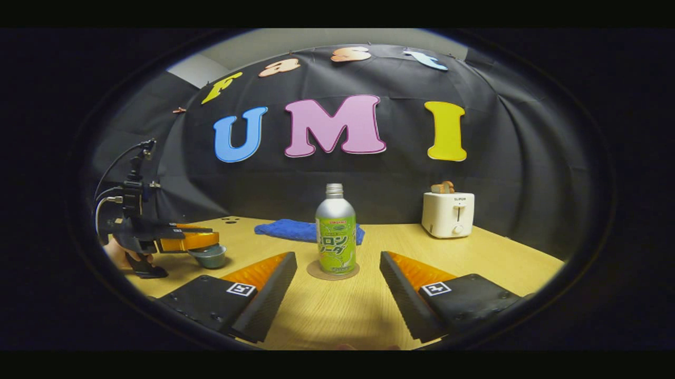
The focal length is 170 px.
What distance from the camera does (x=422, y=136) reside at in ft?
1.753

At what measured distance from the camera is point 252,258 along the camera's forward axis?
1.101 feet

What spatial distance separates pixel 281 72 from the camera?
0.566m

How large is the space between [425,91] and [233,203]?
1.033 metres

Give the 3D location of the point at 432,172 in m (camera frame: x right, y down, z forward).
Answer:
(0.353, -0.091, 0.558)

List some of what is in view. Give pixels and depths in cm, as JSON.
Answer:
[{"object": "bottle", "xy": [336, 234], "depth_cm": 25.6}]

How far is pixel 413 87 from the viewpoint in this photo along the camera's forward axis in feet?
1.635

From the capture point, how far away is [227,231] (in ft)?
1.739

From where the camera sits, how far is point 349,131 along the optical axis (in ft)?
1.873

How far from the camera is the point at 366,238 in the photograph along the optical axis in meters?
0.502

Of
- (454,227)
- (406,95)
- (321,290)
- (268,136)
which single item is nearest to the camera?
(321,290)

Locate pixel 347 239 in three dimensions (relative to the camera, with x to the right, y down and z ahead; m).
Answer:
(0.015, 0.085, 0.263)

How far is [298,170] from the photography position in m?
0.630

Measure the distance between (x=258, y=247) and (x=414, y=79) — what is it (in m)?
0.901

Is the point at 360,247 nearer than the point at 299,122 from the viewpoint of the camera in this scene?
Yes

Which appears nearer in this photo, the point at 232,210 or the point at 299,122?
the point at 299,122

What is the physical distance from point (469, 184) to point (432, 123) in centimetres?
31.3

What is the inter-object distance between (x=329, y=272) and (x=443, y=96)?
0.794m
